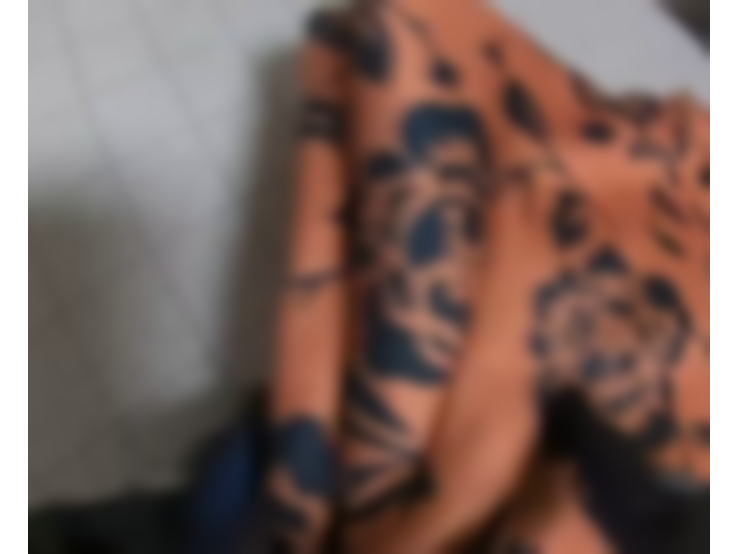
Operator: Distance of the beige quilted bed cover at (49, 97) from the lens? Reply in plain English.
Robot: The beige quilted bed cover at (49, 97) sits about 14.3 cm away.
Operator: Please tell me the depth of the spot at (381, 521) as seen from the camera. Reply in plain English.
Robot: About 8.6 cm from the camera.
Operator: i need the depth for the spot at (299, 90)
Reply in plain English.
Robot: The camera is 18.4 cm from the spot at (299, 90).
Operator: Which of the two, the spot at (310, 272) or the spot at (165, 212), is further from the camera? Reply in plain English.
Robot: The spot at (165, 212) is deeper.
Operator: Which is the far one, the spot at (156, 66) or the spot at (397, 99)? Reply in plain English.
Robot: The more distant is the spot at (156, 66).
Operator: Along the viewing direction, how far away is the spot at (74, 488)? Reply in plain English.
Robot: I'd say 10.8 cm.
